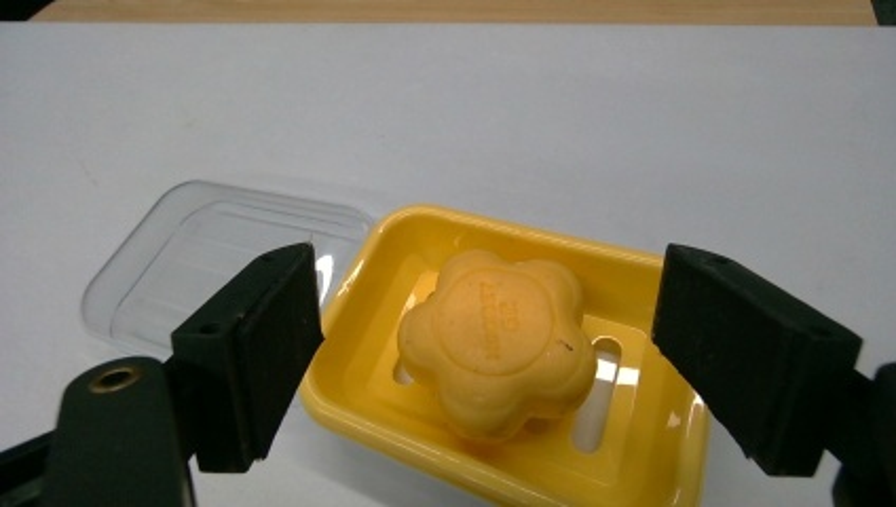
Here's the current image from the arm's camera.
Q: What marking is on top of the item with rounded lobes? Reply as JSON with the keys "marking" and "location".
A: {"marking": "faint stamped lettering", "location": "round area in the middle of the top"}
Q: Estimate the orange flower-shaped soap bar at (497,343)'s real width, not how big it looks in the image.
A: I'd put it at 5.9 centimeters.
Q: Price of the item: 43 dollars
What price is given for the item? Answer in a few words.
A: 43 dollars
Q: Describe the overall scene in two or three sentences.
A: A yellow dish with slots in its base holds an orange-yellow, flower-shaped item that looks like a bar of soap. A clear plastic tray or lid lies to the left of the dish, partly behind it. Two black gripper fingers reach in from the left and right sides of the view.
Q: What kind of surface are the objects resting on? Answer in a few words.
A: A plain, whitish flat surface
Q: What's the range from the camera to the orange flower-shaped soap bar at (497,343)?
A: It's 13.9 centimeters away.
